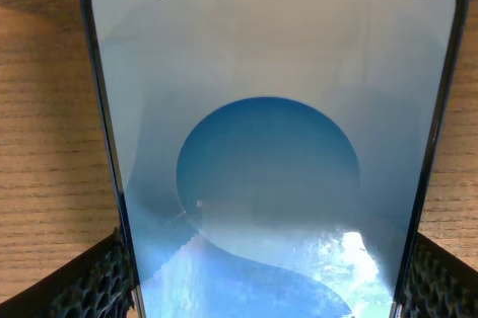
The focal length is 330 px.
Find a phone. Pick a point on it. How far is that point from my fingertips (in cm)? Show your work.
Where the fingertips would meet: at (266, 252), depth ~ 9.5 cm
Phone: at (272, 58), depth ~ 6.7 cm
Ahead = object depth - fingertip depth = 6.7 - 9.5 = -2.8 cm
Right of the fingertips ~ 0.2 cm
Down from the fingertips ~ -5.0 cm
Distance = sqrt(ahead**2 + right**2 + down**2) = sqrt((-2.8)**2 + 0.2**2 + (-5.0)**2) = 5.7 cm
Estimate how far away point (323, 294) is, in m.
0.091
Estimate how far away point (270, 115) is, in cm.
7.2
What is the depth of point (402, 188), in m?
0.078
